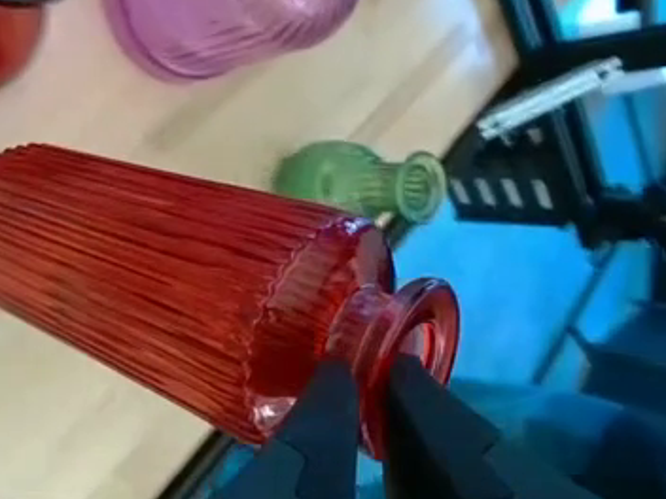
Estimate depth: the ribbed red vase located at <167, 299>.
0.4 ft

What distance separates the spot at <630, 318> from the camera?
9.9 ft

Depth estimate for the spot at <623, 363>, please.
9.0 ft

If I drew a straight line from the ribbed red vase located at <167, 299> to the spot at <665, 407>, how long would it be?
9.1 ft

If I'm looking through this camera, how far away is the spot at <545, 176>?
2.7 ft

